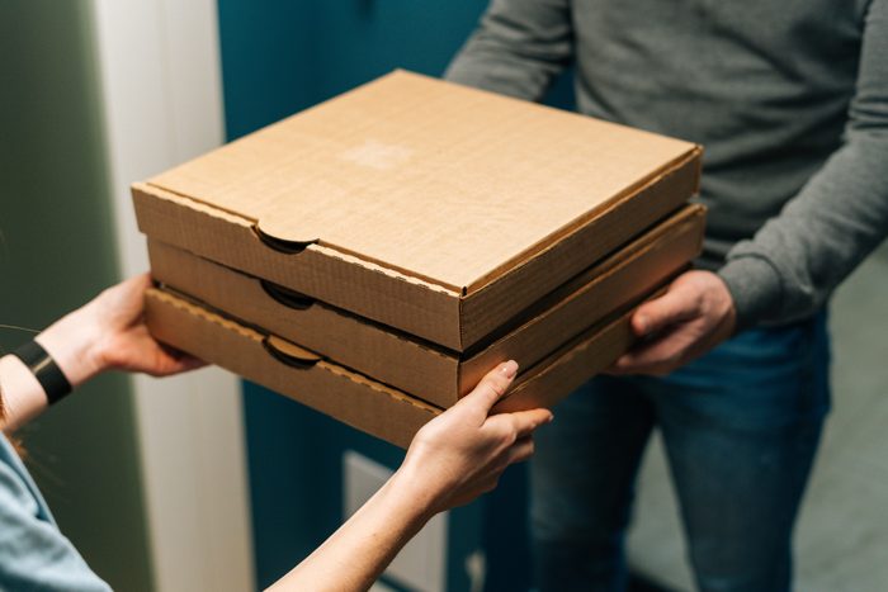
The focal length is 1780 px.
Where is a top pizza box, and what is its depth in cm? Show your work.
Location: (421, 204)
Edge pixels: (136, 212), (695, 189)
Size in pixels = √((695 − 136)² + (212 − 189)²) = 559 px
Physical size ≈ 43.4 cm
Distance = focal length × physical size ÷ size in pixels = 1780 × 43.4 ÷ 559 = 138.2 cm
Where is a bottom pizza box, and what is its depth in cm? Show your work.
Location: (355, 387)
Edge pixels: (154, 334), (622, 353)
Size in pixels = √((622 − 154)² + (353 − 334)²) = 468 px
Physical size ≈ 36.7 cm
Distance = focal length × physical size ÷ size in pixels = 1780 × 36.7 ÷ 468 = 139.6 cm
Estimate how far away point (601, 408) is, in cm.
174.2
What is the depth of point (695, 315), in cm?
149.8
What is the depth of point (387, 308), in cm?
129.8
